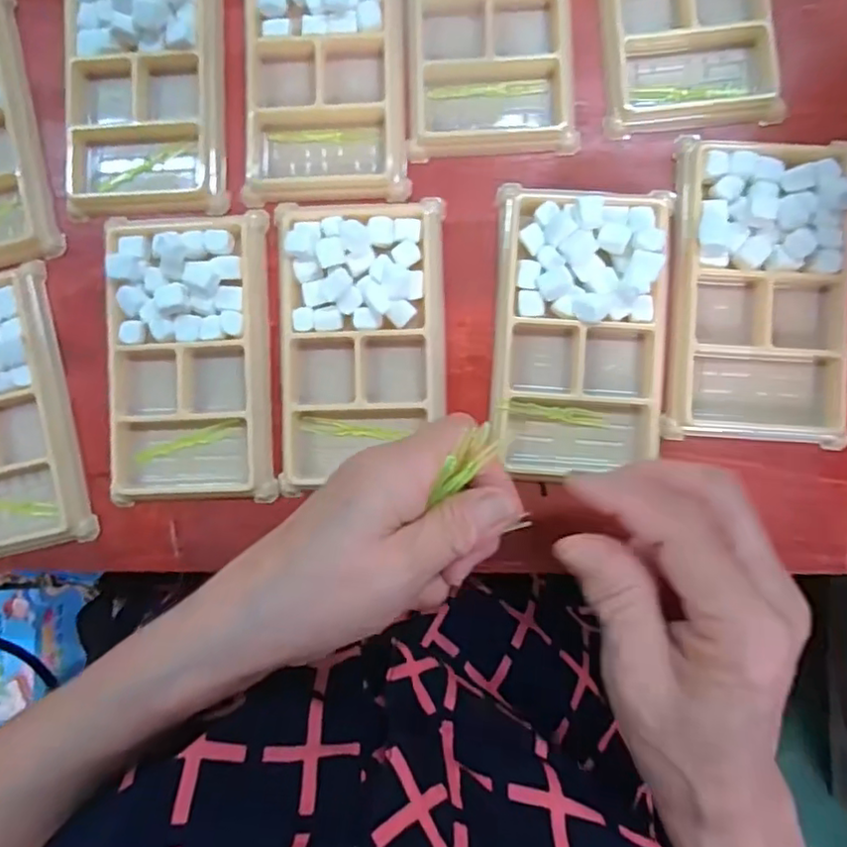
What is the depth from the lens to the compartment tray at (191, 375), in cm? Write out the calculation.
Edge pixels: (188, 217), (195, 497)
Physical size across the line of sight ≈ 13.2 cm
Size in the image = √((195 − 188)² + (497 − 217)²) = 280 px
Focal length ≈ 630 px
Depth = focal length × physical size / size in the image = 630 × 13.2 / 280 = 29.7 cm
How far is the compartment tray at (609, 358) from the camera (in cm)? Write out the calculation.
Edge pixels: (572, 190), (561, 478)
Physical size across the line of sight ≈ 13.2 cm
Size in the image = √((572 − 561)² + (478 − 190)²) = 288 px
Depth = focal length × physical size / size in the image = 630 × 13.2 / 288 = 28.9 cm
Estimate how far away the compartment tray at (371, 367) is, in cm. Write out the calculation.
Edge pixels: (289, 204), (293, 496)
Physical size across the line of sight ≈ 13.6 cm
Size in the image = √((293 − 289)² + (496 − 204)²) = 292 px
Depth = focal length × physical size / size in the image = 630 × 13.6 / 292 = 29.3 cm
